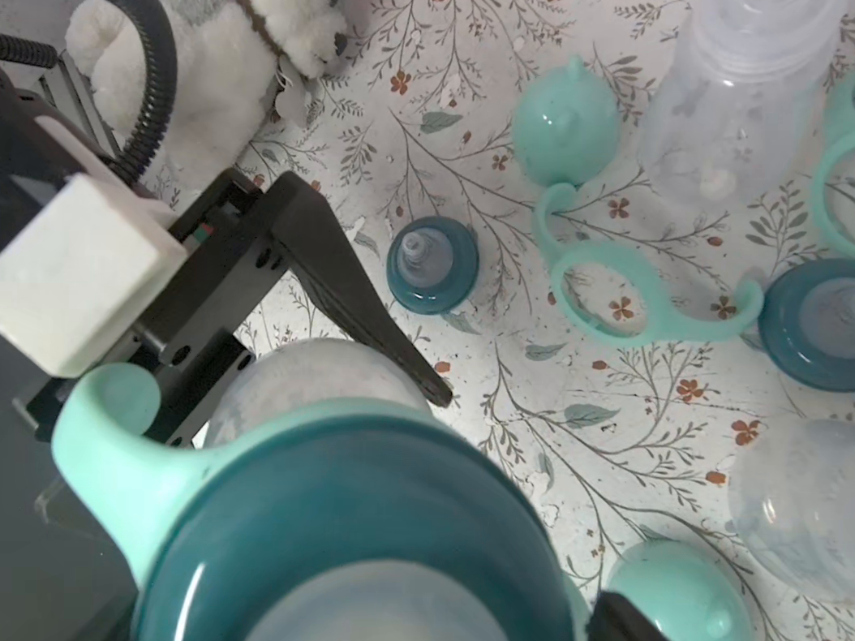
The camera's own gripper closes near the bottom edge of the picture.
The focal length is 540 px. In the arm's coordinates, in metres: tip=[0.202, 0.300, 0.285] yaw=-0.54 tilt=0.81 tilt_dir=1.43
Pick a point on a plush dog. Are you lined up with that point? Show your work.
Plush dog: pixel (254, 7)
Spot straight below the gripper: (537, 524)
Error right in the image ≈ -0.171 m
Error up in the image ≈ 0.340 m
Image right, in the arm's axes = (cos(yaw), sin(yaw)) = (cos(-0.54), sin(-0.54)) = (0.858, -0.514)
Image up, in the arm's axes = (-sin(yaw), cos(yaw)) = (0.514, 0.858)
Move = error right · image right + error up · image up = -0.171 · (0.858, -0.514) + 0.340 · (0.514, 0.858) = (0.028, 0.380) m
Goal = tip + move = (0.202, 0.300) + (0.028, 0.380) = (0.230, 0.680) m
Length of the move = √(0.028² + 0.380²) = 0.381 m
Lined up (within 0.02 m)? 0.381 ≥ 0.02, so no
